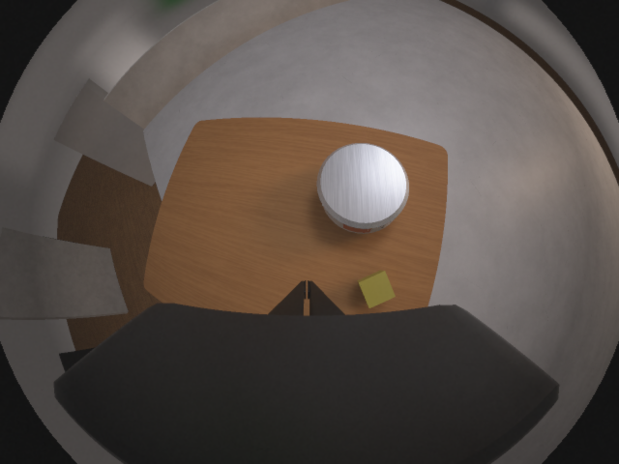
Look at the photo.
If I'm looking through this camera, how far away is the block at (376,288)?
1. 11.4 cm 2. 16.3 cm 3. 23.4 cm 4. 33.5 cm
2. 16.3 cm
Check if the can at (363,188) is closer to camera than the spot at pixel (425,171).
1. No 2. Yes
2. Yes
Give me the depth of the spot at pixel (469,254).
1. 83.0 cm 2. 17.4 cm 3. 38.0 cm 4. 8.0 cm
2. 17.4 cm
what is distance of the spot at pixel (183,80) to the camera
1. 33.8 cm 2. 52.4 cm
1. 33.8 cm
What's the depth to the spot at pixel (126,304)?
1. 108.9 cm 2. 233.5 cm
1. 108.9 cm
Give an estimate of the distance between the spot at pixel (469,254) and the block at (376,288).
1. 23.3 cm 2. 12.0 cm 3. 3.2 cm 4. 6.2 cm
2. 12.0 cm
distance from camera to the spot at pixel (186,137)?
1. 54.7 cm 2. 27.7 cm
2. 27.7 cm
